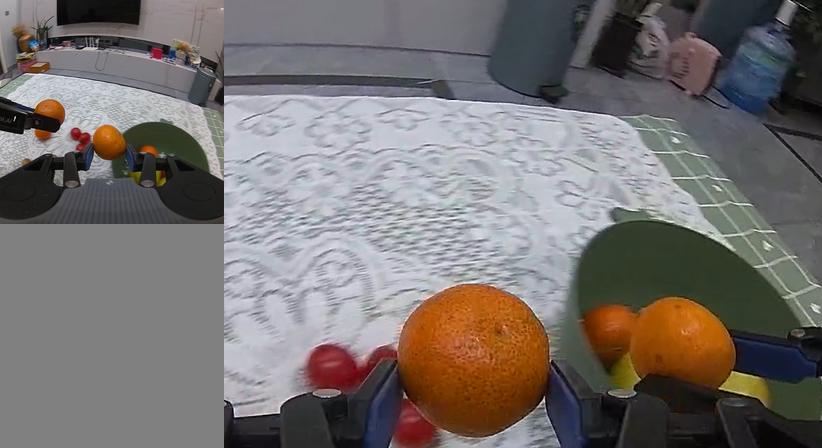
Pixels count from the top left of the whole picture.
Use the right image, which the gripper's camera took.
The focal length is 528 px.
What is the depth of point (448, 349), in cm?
13.5
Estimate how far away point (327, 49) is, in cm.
147.0
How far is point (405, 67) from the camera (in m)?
1.509
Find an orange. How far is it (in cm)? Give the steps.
Position in the image: (473, 358)
Edges: (405, 396), (542, 323)
Apparent size = √((542 − 405)² + (396 − 323)²) = 155 px
Physical size ≈ 4.3 cm
Distance = focal length × physical size / apparent size = 528 × 4.3 / 155 = 14.6 cm
